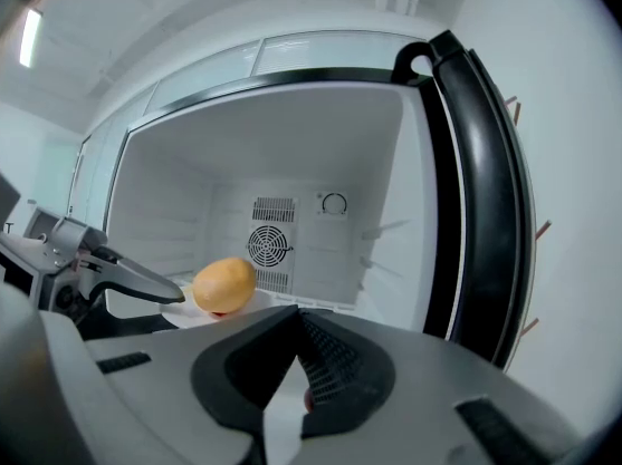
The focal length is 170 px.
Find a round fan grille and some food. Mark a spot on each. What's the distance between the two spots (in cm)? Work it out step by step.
Round fan grille: pixel (268, 245), depth ≈ 31.8 cm
Food: pixel (222, 283), depth ≈ 16.0 cm
Gap in the image plane ≈ 3.0 cm
Depth gap = 31.8 - 16.0 = 15.8 cm
Straight-line distance = √(gap in the image plane² + depth gap²) = √(3.0² + 15.8²) = 16.1 cm
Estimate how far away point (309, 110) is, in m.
0.136
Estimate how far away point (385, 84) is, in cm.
10.1
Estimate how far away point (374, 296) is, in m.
0.167
